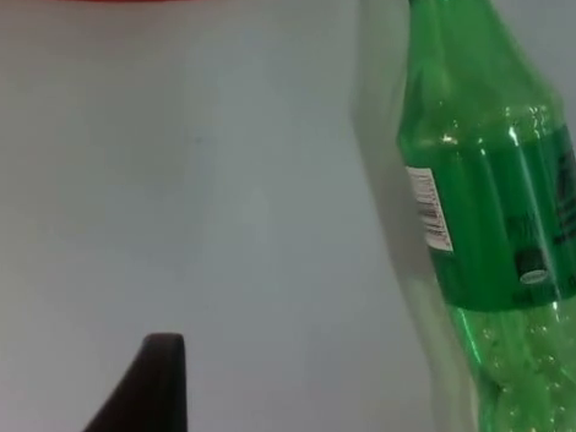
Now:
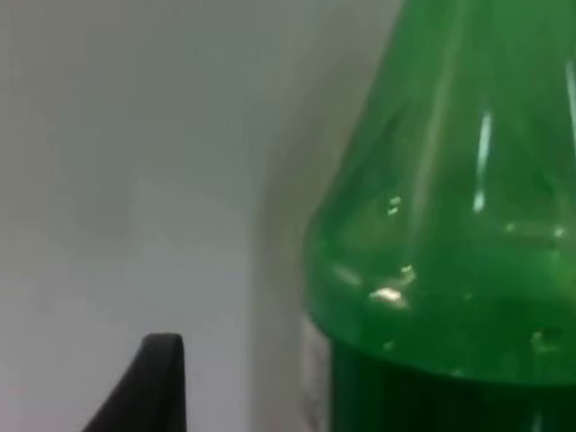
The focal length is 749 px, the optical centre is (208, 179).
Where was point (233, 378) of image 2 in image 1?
[374, 235]
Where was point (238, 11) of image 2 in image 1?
[329, 53]
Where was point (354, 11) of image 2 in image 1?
[381, 39]
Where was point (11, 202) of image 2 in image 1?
[247, 172]
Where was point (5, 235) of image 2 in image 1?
[248, 189]
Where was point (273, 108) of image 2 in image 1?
[357, 93]
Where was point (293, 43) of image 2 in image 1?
[358, 61]
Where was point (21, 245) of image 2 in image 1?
[256, 192]
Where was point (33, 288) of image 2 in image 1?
[267, 213]
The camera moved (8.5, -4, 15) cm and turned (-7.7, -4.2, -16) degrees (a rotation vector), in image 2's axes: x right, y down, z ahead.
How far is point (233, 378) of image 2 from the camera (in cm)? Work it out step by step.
Same point in image 1: (374, 235)
Lens distortion: small
Corrected for the turn = (374, 235) rotated by (7.7, 4.2, 16) degrees = (423, 187)
Shift in y = 187 − 378 = -191 px
Pixels from centre = 187 − 179 = 8 px
Depth = (focal length × move down − pixels from centre × move ahead) / shift = (749 × (-4) − 8 × 15) / (-191) = (-2996 − 120) / (-191) = -3116 / (-191) = 16.3 cm
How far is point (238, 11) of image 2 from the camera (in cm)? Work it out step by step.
Same point in image 1: (329, 53)
Lens distortion: small
Corrected for the turn = (329, 53) rotated by (7.7, 4.2, 16) degrees = (436, -7)
Shift in x = 436 − 238 = 198 px
Pixels from centre = 436 − 208 = 228 px
Depth = (focal length × move right − pixels from centre × move ahead) / shift = (749 × 8.5 − 228 × 15) / 198 = (6366.5 − 3420) / 198 = 2946.5 / 198 = 14.9 cm
